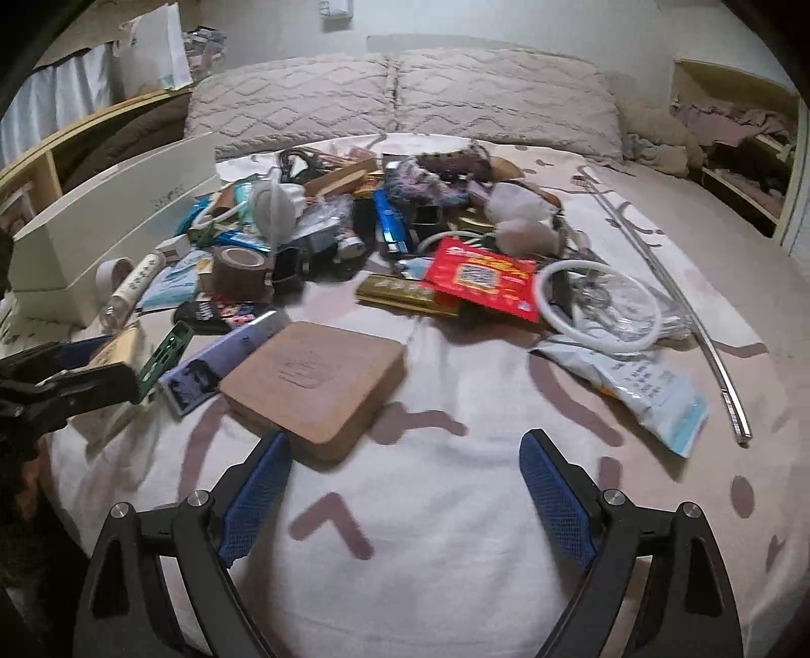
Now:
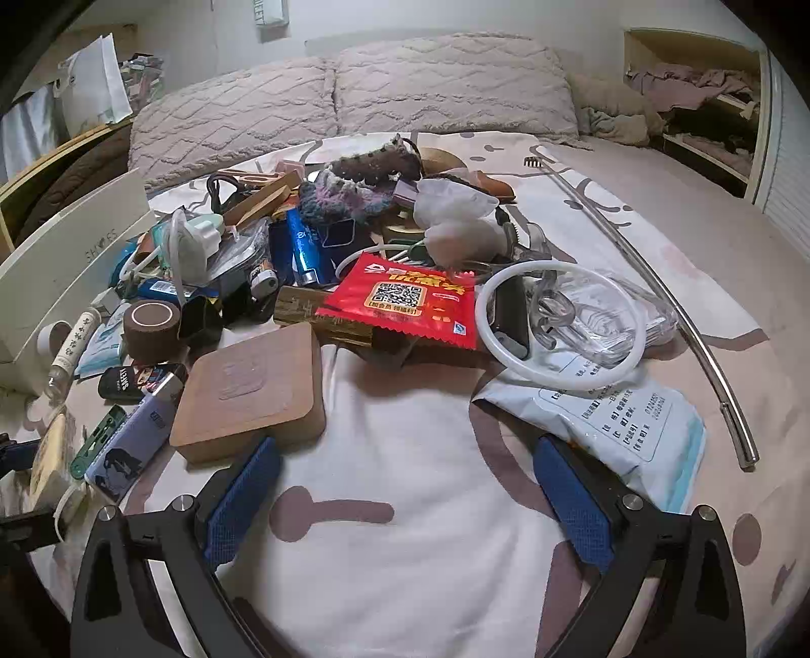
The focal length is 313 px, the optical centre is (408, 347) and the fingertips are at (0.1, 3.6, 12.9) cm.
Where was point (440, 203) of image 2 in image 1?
[514, 204]
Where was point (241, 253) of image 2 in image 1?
[326, 220]
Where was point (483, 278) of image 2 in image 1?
[540, 266]
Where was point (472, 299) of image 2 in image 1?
[532, 282]
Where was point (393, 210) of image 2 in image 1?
[465, 205]
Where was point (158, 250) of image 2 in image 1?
[240, 206]
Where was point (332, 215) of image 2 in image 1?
[419, 200]
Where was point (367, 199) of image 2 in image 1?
[444, 192]
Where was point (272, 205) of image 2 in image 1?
[352, 184]
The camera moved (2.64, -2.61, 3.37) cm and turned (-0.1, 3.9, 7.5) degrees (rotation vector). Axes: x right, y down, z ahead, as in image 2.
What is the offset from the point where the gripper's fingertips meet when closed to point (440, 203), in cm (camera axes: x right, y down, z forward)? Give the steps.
In image 1: (514, 204)
Lens distortion: too large to triangulate
Depth ≈ 16.4 cm
Right of the camera ≈ 1.9 cm
Down from the camera ≈ -8.2 cm
Offset = (right, down, depth) − fingertips = (1.9, -8.2, 16.4) − (0.1, 3.6, 12.9) = (1.8, -11.8, 3.5) cm
If I closed now, would that point be between the fingertips? no
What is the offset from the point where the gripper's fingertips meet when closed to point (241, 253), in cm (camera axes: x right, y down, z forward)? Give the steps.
In image 1: (326, 220)
Lens distortion: too large to triangulate
Depth ≈ 20.1 cm
Right of the camera ≈ -12.4 cm
Down from the camera ≈ -7.0 cm
Offset = (right, down, depth) − fingertips = (-12.4, -7.0, 20.1) − (0.1, 3.6, 12.9) = (-12.5, -10.6, 7.2) cm
If I closed now, would that point be between the fingertips? no
